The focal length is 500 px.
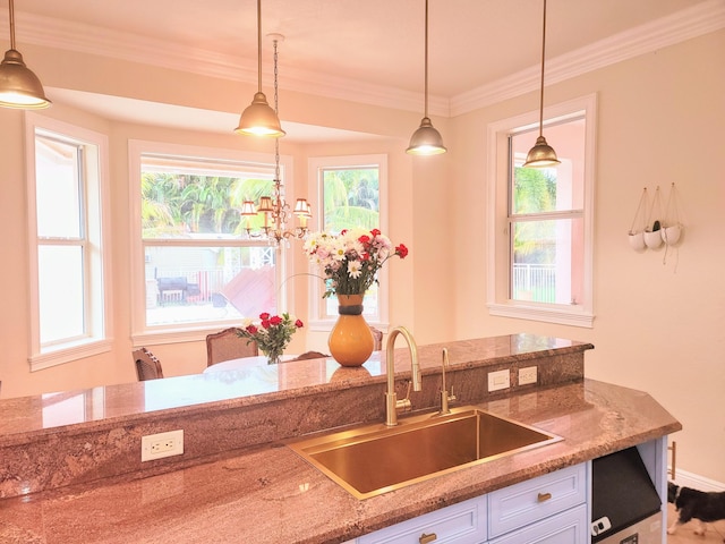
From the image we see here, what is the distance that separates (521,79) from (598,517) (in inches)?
133

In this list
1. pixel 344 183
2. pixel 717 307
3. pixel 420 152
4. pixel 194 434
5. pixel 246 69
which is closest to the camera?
pixel 194 434

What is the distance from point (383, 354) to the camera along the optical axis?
7.39 feet

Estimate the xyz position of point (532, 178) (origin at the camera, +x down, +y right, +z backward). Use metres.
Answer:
(-0.79, 1.44, -4.21)

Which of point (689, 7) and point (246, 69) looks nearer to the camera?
point (689, 7)

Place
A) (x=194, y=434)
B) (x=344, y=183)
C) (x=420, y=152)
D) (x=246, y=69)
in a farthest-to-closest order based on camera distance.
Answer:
(x=344, y=183) > (x=246, y=69) > (x=420, y=152) > (x=194, y=434)

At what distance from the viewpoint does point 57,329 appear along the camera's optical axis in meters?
3.64

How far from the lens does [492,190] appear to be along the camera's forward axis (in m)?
4.35

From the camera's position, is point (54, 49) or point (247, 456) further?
point (54, 49)

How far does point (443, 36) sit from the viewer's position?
3324 mm

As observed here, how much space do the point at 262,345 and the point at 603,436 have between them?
201 centimetres

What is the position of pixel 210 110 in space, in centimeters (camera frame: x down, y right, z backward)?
(-119, -112, -368)

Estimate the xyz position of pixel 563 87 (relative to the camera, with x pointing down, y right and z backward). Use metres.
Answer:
(-1.39, 1.51, -3.76)

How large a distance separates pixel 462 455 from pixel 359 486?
0.46 meters

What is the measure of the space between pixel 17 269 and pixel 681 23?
4.39 meters

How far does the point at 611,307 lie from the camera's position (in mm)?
3477

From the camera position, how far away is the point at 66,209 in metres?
3.71

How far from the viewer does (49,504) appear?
4.01 ft

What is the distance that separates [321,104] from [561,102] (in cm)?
188

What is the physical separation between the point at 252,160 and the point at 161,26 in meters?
1.54

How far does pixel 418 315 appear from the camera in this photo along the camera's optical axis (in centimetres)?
466

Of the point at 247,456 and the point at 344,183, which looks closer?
the point at 247,456

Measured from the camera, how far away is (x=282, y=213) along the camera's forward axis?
11.9 feet
